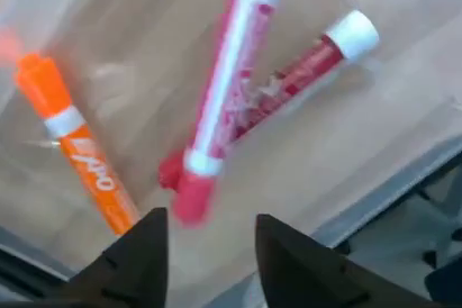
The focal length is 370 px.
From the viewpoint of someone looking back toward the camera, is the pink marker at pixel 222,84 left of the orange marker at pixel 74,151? yes
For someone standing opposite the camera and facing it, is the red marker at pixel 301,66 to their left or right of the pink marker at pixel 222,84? left
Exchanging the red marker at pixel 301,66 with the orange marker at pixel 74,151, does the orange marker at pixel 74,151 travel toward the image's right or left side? right
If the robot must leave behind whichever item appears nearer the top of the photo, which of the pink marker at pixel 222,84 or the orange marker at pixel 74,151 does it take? the orange marker
